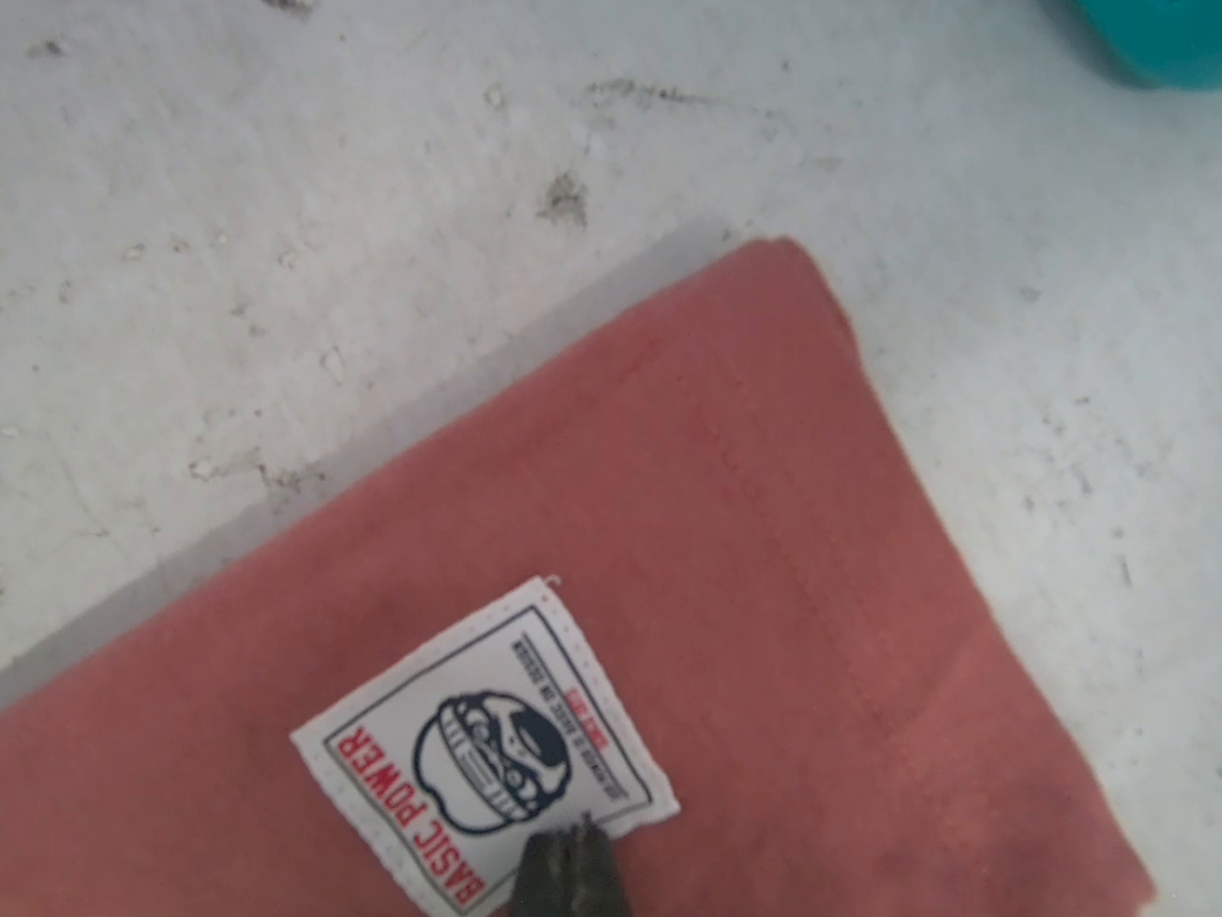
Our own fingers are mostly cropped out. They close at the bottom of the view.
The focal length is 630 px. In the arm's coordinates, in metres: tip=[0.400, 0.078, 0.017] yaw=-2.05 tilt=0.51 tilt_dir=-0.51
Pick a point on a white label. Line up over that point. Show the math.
White label: pixel (484, 756)
Where the gripper would land: (564, 858)
Gap right in the picture ≈ -0.012 m
Gap up in the picture ≈ 0.019 m
Picture right, in the arm's axes = (cos(yaw), sin(yaw)) = (cos(-2.05), sin(-2.05)) = (-0.461, -0.887)
Picture up, in the arm's axes = (-sin(yaw), cos(yaw)) = (0.887, -0.461)
Move = gap right · picture right + gap up · picture up = -0.012 · (-0.461, -0.887) + 0.019 · (0.887, -0.461) = (0.022, 0.002) m
Goal = tip + move = (0.400, 0.078) + (0.022, 0.002) = (0.422, 0.080) m
Length of the move = √(0.022² + 0.002²) = 0.022 m
Lined up before the move (within 0.02 m)? 0.022 ≥ 0.02, so no
